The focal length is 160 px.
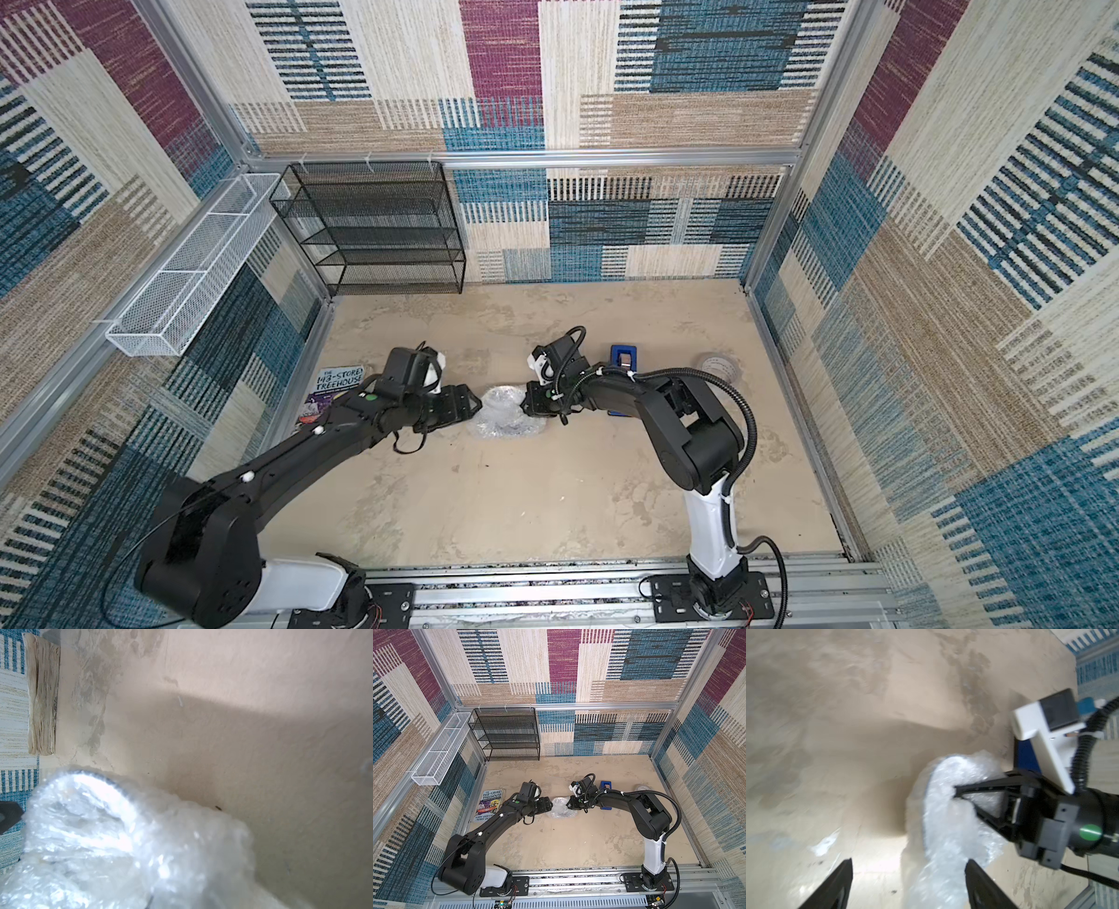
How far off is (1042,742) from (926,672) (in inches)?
6.18

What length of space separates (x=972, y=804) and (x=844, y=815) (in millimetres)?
140

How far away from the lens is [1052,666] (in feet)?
1.421

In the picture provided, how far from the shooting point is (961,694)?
0.246 metres

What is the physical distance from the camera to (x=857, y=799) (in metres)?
0.160

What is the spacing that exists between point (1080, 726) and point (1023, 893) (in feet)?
1.117

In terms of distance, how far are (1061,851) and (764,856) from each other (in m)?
0.256

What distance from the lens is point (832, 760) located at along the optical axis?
5.74 inches

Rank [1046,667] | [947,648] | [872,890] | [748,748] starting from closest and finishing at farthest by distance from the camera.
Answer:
[748,748], [872,890], [947,648], [1046,667]

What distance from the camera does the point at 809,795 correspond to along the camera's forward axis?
0.444 ft

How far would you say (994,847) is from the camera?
187 mm

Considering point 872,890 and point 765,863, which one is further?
point 872,890

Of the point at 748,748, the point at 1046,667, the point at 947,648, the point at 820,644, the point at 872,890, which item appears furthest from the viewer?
the point at 1046,667

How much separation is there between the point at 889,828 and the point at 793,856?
0.093 meters

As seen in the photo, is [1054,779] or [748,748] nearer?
[748,748]

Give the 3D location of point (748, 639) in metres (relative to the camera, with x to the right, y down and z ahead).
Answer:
(-0.153, -0.100, 0.109)

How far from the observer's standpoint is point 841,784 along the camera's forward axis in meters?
0.151

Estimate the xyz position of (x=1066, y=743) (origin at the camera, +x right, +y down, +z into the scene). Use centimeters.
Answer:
(13.5, -2.4, 17.7)

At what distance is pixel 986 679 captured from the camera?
27.9 centimetres

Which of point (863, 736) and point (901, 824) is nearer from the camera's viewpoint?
point (863, 736)

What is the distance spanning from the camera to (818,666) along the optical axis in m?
0.138

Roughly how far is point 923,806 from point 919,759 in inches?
3.04

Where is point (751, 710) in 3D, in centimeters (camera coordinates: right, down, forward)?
(-15.1, -4.6, 11.1)
